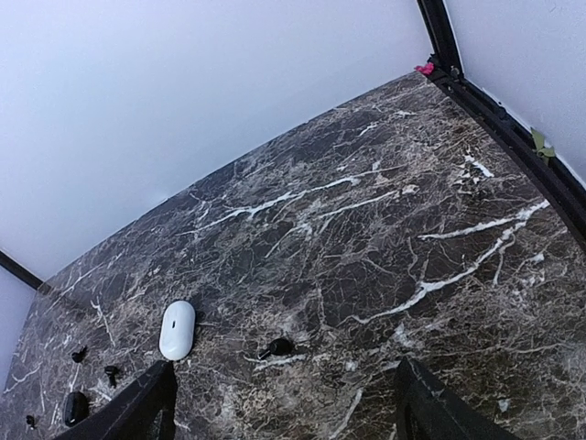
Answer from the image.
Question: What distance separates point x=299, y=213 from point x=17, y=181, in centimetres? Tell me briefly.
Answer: Approximately 65 cm.

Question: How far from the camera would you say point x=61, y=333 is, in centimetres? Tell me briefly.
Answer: Looks like 48 cm.

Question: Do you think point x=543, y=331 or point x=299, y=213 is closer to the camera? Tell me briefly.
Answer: I'd say point x=543, y=331.

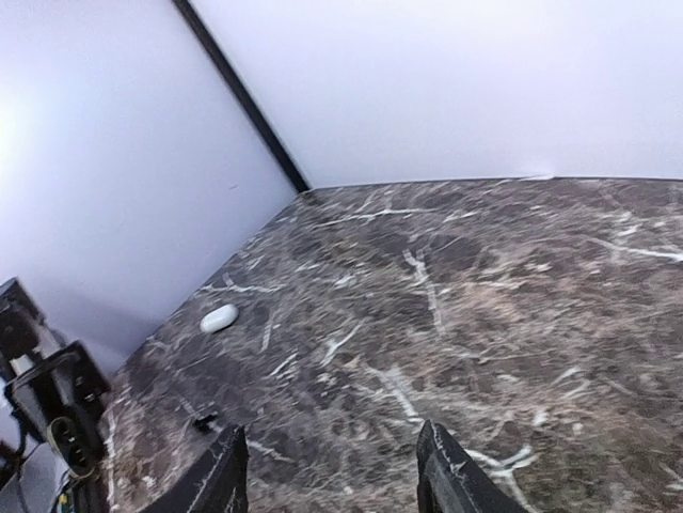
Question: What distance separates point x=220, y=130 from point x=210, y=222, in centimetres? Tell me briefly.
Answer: Approximately 22 cm.

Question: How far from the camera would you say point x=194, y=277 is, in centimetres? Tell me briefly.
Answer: Looks like 81 cm.

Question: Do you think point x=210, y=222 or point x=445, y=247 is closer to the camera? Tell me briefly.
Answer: I'd say point x=445, y=247.

